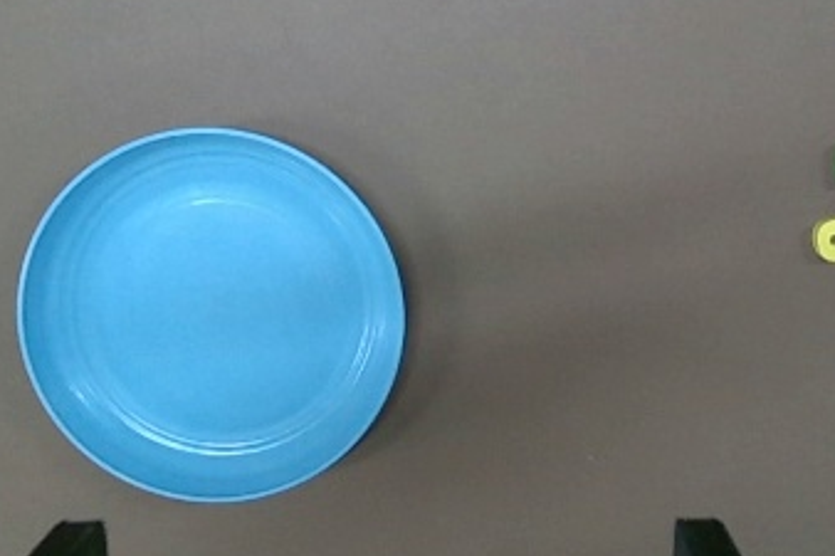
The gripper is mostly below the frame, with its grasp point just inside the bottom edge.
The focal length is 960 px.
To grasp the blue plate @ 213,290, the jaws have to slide left.
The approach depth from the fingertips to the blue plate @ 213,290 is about 13.5 inches.
